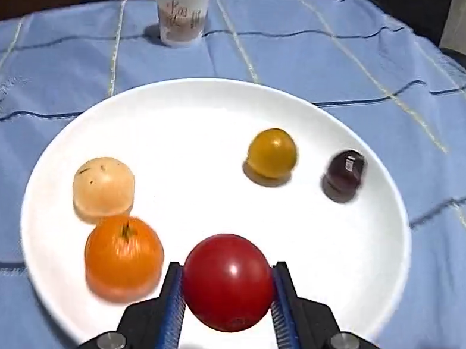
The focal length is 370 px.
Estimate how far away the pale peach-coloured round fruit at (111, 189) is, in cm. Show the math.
True span ≈ 4.1 cm
Endpoints: (72, 189), (134, 189)
Span in pixels = 134 − 72 = 62 px
Depth = focal length × true span ÷ span in pixels = 370 × 4.1 ÷ 62 = 24.5 cm
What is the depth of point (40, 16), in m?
0.462
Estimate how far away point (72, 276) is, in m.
0.197
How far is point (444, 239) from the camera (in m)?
0.254
